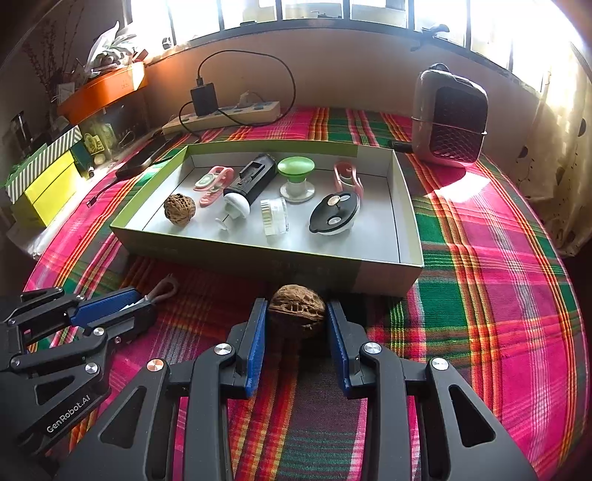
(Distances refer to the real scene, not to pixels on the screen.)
(1) distance from the spot at (188, 241) to the spot at (266, 352)?
Solution: 8.4 cm
(2) What distance is there between the spot at (262, 174) and the spot at (363, 90)?
Solution: 36.9 cm
(3) Can you measure the spot at (451, 161) to the spot at (133, 128)?
Solution: 69.2 cm
